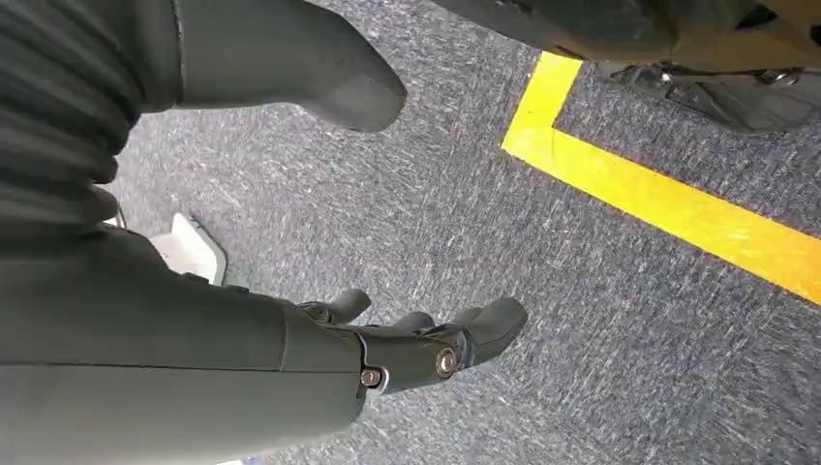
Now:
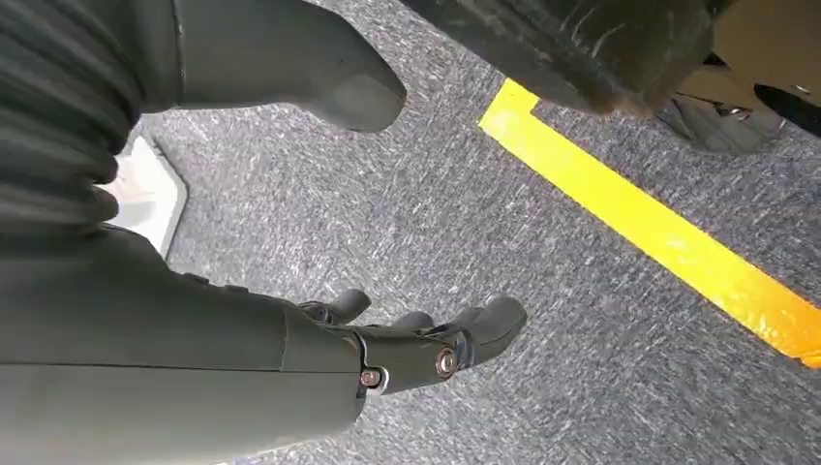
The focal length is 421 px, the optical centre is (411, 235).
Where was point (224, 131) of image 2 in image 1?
[254, 195]
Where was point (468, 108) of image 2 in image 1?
[487, 133]
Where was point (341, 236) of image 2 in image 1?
[378, 281]
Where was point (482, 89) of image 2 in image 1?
[499, 112]
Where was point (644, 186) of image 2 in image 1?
[688, 180]
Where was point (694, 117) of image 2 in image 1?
[729, 100]
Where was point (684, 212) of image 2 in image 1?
[738, 200]
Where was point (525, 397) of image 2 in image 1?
[598, 426]
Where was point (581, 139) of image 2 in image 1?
[610, 143]
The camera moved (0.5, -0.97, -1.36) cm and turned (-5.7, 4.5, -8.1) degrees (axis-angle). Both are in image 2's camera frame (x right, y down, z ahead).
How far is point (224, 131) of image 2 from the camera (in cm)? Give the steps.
Match in image 1: (254, 195)
Lens distortion: small
Corrected for the turn = (254, 195) rotated by (5.7, -4.5, 8.1) degrees = (223, 125)
Shift in y = 125 − 131 = -6 px, too small to triangulate
Depth ≈ 99.0 cm
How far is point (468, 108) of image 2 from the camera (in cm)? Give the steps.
Match in image 1: (487, 133)
Lens distortion: small
Corrected for the turn = (487, 133) rotated by (5.7, -4.5, 8.1) degrees = (472, 99)
Shift in y = 99 − 108 = -9 px, too small to triangulate
Depth ≈ 65.9 cm
